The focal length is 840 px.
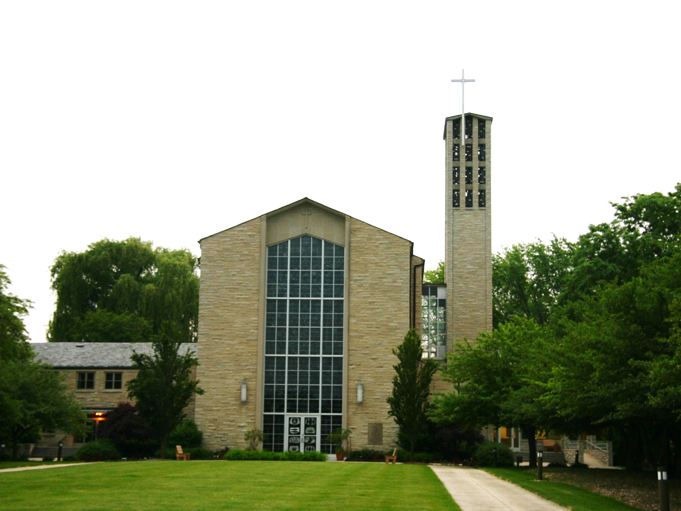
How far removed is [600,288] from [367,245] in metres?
20.4

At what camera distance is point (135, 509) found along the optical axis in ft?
50.4

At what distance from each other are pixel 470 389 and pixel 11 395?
21.2m

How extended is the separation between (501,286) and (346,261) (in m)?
29.9

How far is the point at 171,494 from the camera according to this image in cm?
1861

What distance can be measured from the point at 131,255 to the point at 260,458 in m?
36.1

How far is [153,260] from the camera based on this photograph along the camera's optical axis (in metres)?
74.8

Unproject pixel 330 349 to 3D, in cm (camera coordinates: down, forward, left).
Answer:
(535, 4754, 54)

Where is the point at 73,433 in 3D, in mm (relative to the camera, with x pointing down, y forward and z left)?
(9277, 43839, 13949)

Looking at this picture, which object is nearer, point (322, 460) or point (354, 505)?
point (354, 505)

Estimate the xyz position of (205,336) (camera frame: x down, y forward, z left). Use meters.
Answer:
(4.59, 47.82, 7.70)

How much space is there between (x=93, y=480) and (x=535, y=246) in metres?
55.6

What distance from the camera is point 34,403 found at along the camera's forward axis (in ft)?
132

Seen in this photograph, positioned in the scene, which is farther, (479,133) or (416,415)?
(479,133)

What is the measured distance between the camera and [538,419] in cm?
3300

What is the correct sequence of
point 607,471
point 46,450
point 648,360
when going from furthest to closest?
point 46,450 > point 607,471 > point 648,360

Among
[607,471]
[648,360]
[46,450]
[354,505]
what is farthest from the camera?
[46,450]

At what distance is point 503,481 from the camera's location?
28.2 metres

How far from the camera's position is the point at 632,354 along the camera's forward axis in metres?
22.5

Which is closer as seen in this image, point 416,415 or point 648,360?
point 648,360

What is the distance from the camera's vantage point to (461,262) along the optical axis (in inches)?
1998

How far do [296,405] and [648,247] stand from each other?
815 inches

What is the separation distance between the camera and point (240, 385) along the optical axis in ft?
154
